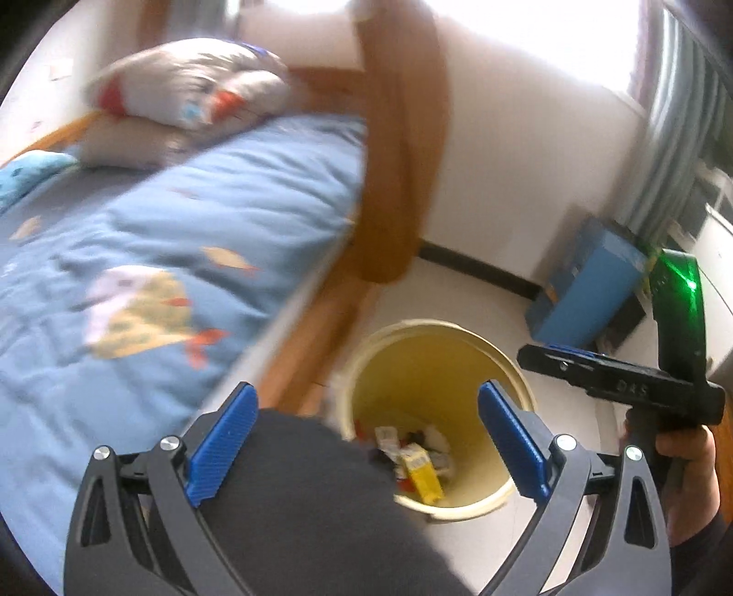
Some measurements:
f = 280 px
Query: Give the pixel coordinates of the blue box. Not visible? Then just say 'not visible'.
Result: 587,303
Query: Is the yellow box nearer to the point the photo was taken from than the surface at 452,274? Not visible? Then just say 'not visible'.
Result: yes
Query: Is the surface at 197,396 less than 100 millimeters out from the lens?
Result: no
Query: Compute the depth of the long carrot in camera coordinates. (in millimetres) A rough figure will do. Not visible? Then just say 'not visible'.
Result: not visible
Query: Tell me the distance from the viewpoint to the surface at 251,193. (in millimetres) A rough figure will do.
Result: 330
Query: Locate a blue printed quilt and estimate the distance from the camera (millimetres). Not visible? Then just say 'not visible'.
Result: 161,257, 227 millimeters
